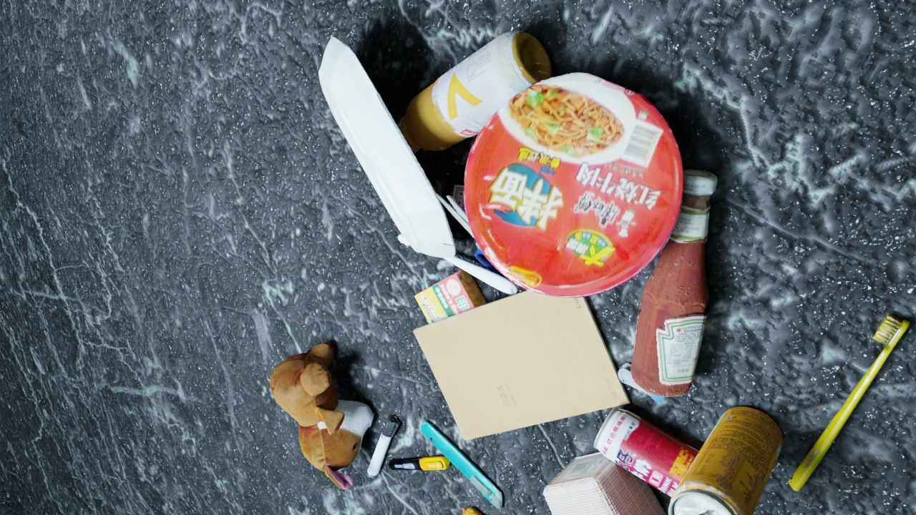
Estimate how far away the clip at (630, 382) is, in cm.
66.2
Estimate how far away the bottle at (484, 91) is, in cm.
65.9
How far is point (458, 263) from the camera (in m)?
0.744
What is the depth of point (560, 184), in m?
0.558
